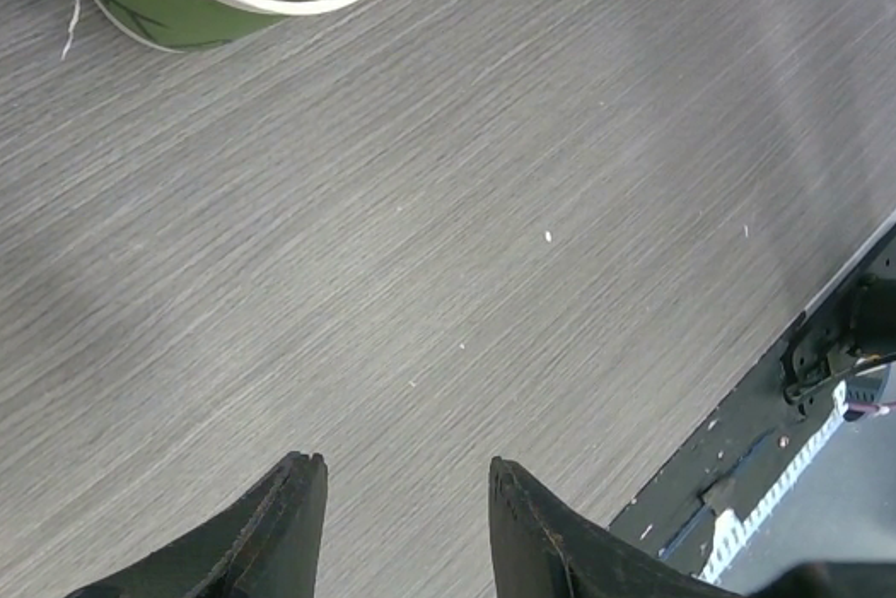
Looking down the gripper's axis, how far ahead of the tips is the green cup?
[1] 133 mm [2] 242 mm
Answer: 1
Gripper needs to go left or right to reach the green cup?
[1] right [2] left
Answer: 2
